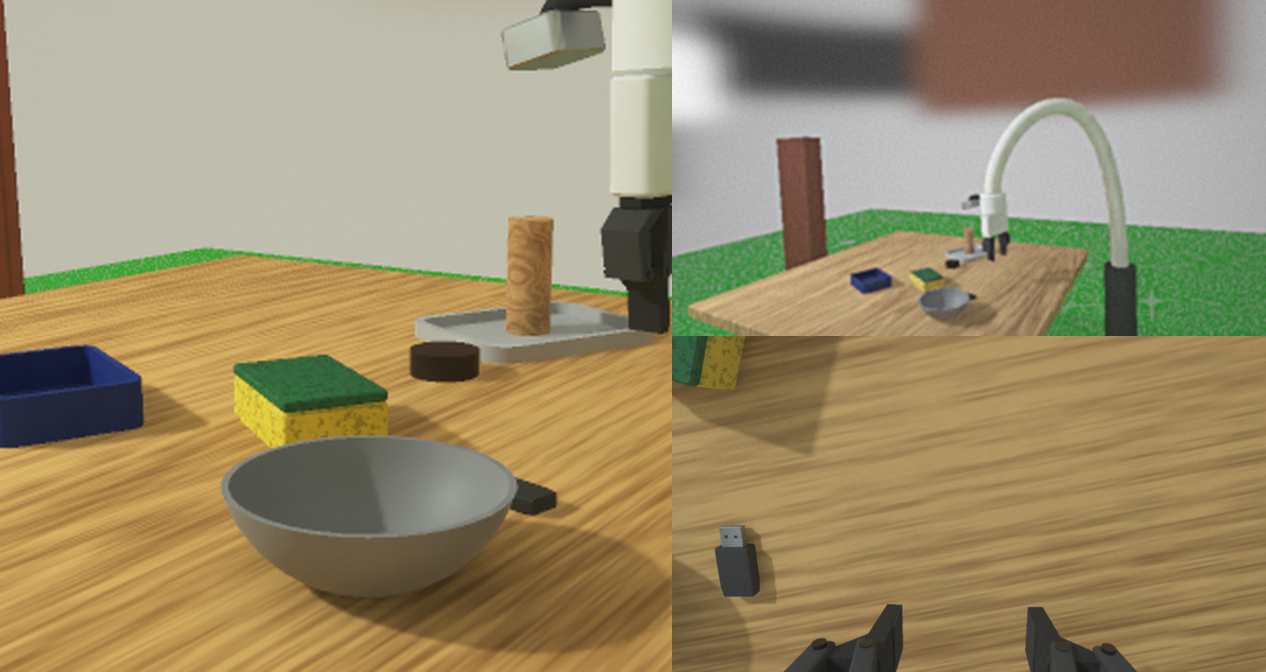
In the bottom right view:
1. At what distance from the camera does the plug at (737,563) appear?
about 20.3 centimetres
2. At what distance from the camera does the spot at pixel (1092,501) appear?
about 20.8 centimetres
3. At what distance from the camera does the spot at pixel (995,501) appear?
about 20.7 centimetres
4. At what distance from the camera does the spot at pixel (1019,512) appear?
about 20.9 centimetres
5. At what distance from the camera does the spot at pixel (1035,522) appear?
about 21.0 centimetres
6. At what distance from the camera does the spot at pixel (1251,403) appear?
about 19.7 centimetres
